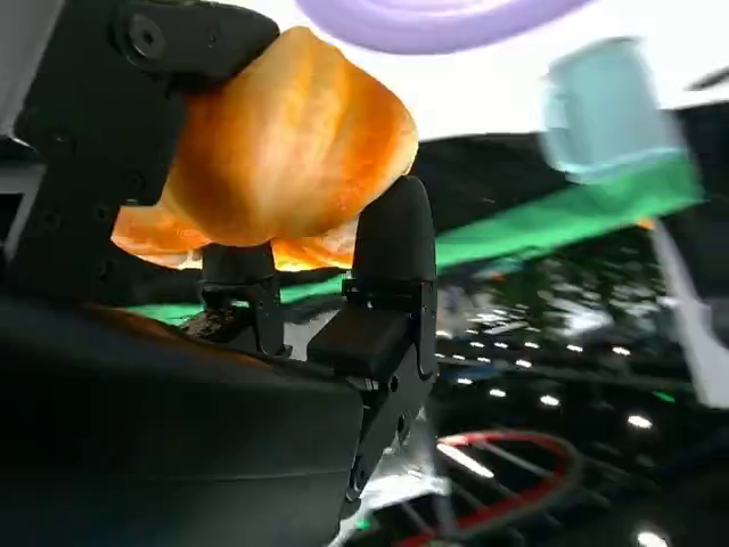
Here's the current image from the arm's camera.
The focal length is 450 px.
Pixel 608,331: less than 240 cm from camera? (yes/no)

no

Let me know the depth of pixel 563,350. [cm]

433.8 cm

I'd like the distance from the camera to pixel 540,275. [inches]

176.5 in

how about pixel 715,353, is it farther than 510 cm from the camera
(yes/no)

no

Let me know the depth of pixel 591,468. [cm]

356.9 cm

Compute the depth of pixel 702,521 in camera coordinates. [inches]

118.3 in

